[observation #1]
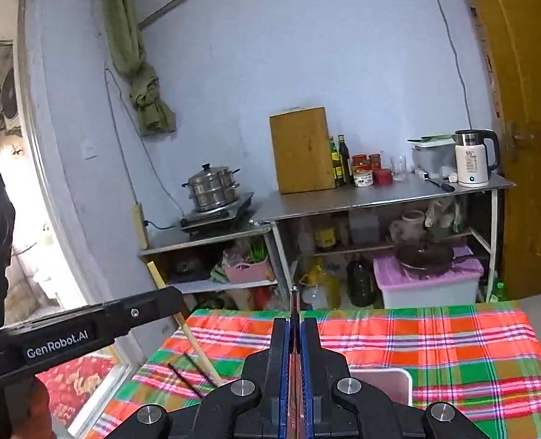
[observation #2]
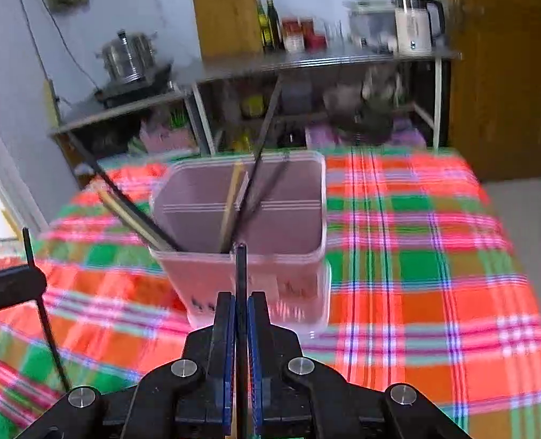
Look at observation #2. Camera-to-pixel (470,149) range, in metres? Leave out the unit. 1.42
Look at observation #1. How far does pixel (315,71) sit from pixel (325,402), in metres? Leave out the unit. 1.69
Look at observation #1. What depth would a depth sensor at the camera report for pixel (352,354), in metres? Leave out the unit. 0.46
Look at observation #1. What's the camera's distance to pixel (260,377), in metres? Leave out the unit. 0.08
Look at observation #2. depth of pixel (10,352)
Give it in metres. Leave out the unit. 0.31
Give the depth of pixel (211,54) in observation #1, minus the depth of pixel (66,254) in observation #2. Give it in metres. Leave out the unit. 1.12
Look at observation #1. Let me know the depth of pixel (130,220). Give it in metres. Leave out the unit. 1.46
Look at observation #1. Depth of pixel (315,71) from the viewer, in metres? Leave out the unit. 1.50
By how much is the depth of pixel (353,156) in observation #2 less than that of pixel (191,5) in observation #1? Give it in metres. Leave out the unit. 0.91
